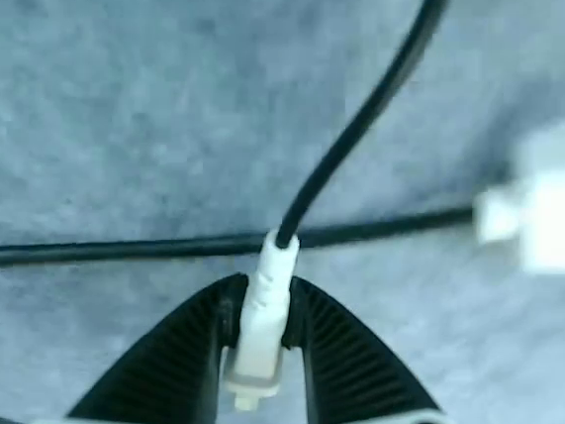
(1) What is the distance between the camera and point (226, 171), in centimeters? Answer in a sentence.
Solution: Measured from the camera, point (226, 171) is 11.2 cm away.
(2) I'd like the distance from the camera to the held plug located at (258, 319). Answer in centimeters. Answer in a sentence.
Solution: The range from the camera to the held plug located at (258, 319) is 11.2 cm.
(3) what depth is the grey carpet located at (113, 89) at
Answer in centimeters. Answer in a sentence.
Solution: The scene depth at the grey carpet located at (113, 89) is 10.0 cm.
